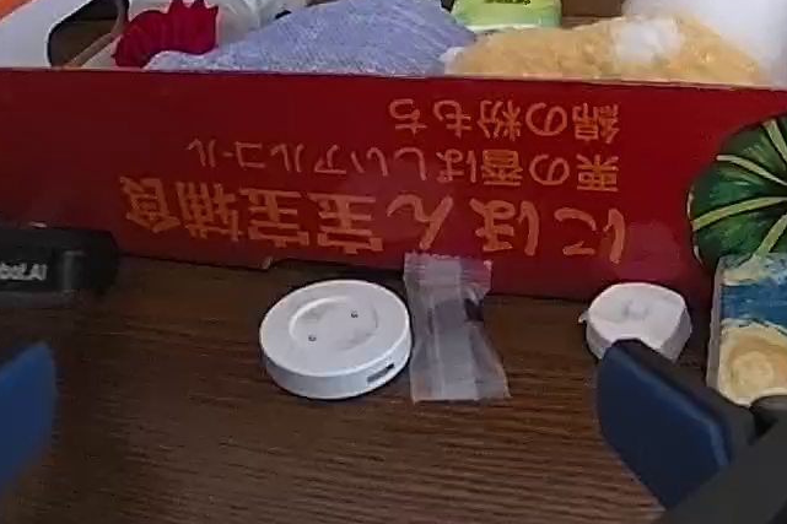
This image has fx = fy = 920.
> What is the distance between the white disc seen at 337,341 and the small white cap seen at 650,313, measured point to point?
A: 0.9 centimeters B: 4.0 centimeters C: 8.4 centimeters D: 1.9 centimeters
C
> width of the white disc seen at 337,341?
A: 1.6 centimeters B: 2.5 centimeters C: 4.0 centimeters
C
